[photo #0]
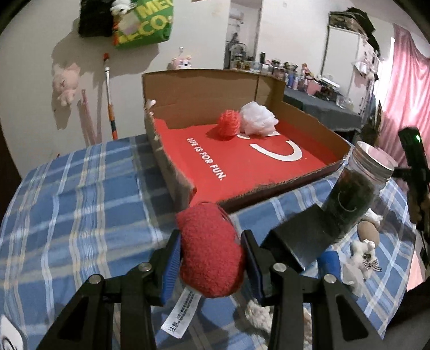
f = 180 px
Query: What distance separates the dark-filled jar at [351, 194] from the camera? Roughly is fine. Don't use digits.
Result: fifteen centimetres
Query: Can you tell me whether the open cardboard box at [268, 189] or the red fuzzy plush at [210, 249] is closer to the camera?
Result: the red fuzzy plush
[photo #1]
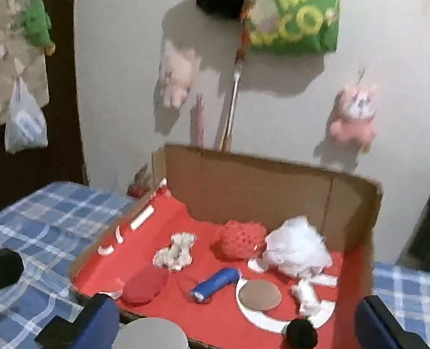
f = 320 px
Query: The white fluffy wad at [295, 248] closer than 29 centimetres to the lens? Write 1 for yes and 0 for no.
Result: 0
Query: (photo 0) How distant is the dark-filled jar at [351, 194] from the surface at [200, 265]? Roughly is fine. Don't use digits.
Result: eighteen centimetres
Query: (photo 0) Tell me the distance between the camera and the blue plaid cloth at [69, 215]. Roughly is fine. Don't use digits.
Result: seventeen centimetres
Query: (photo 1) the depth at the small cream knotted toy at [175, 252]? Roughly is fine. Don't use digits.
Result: forty-seven centimetres
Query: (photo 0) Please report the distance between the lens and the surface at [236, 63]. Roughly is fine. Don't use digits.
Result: one hundred sixteen centimetres
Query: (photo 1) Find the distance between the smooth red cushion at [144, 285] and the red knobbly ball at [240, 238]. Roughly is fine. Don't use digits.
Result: fifteen centimetres
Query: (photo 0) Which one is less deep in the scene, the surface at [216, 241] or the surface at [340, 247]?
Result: the surface at [216, 241]
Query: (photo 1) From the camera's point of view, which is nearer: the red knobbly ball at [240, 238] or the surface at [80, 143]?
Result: the red knobbly ball at [240, 238]
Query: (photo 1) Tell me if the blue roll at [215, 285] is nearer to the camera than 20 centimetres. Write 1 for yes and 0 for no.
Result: 0
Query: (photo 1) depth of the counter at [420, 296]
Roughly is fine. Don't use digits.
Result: forty centimetres
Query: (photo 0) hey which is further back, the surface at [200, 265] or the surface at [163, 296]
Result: the surface at [200, 265]
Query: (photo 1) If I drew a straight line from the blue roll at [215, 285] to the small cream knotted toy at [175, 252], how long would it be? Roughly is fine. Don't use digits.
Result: nine centimetres
